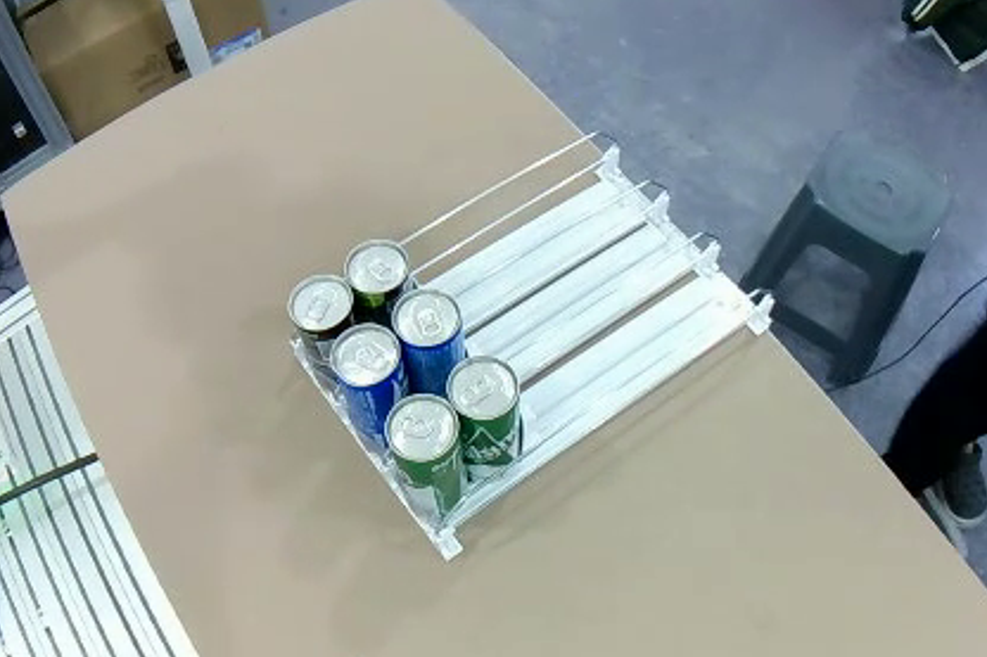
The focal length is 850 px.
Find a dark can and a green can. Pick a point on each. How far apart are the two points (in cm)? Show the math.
Dark can: pixel (376, 266), depth ≈ 65.6 cm
Green can: pixel (423, 423), depth ≈ 58.9 cm
Difference in the image plane ≈ 13.8 cm
Depth difference = 65.6 − 58.9 = 6.7 cm
Straight-line distance = √(difference in the image plane² + depth difference²) = √(13.8² + 6.7²) = 15.3 cm
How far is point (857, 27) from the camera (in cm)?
227.1
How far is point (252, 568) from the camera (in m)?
0.686
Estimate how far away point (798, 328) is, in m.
1.826
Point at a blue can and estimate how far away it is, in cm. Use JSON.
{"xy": [428, 321], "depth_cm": 62.0}
